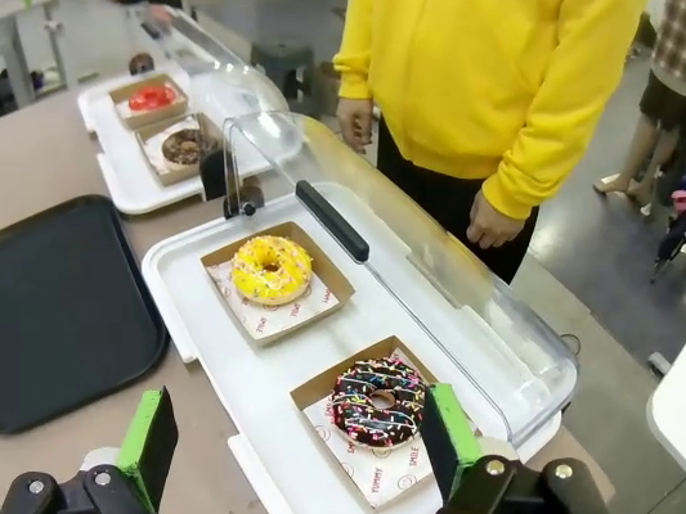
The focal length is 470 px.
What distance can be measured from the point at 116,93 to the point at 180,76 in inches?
5.72

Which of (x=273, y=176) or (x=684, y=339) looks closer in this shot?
(x=273, y=176)

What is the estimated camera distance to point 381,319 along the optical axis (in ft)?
1.74

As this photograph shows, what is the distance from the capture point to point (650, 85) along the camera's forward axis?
5.575 ft

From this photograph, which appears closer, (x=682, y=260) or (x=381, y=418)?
(x=381, y=418)

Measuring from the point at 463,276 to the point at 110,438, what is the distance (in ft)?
1.24

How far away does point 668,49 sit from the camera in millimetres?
1466

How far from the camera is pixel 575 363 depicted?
0.34 m

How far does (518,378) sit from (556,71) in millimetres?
363

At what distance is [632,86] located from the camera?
3.22 meters

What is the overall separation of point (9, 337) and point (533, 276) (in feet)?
5.53

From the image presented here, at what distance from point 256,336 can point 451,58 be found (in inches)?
16.31

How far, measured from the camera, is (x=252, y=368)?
1.561 ft

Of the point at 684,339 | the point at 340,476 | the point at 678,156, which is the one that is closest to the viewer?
the point at 340,476

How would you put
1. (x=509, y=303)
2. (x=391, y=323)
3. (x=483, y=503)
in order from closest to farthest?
(x=483, y=503)
(x=509, y=303)
(x=391, y=323)

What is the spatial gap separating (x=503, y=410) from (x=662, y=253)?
1.93 meters

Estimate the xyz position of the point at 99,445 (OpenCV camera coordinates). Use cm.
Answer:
(-24.3, 19.2, 39.9)

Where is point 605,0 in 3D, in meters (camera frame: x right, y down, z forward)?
(0.283, -0.272, 0.389)

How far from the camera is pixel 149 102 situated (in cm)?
79.5

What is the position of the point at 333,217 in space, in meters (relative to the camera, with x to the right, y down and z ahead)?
(-0.007, -0.030, 0.350)

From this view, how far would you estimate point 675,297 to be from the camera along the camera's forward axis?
165.2 cm

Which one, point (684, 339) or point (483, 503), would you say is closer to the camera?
point (483, 503)

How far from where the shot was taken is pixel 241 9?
3.12 m
